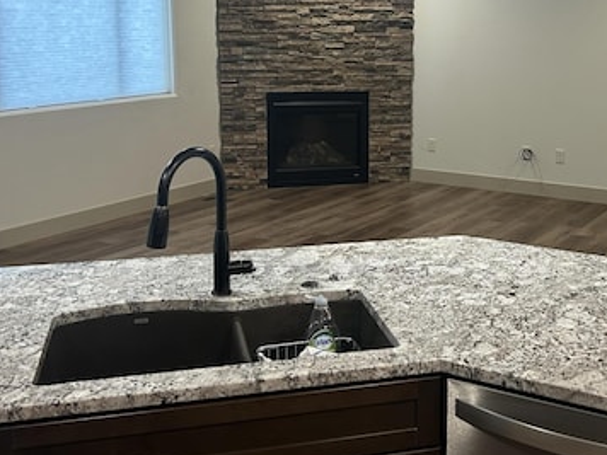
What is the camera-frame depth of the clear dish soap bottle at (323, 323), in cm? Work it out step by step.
Edge pixels: (321, 295), (321, 351)
Actual size parallel to the image plane ≈ 13.1 cm
Apparent size = 351 − 295 = 56 px
Focal length ≈ 820 px
Depth = focal length × actual size / apparent size = 820 × 13.1 / 56 = 191.8 cm
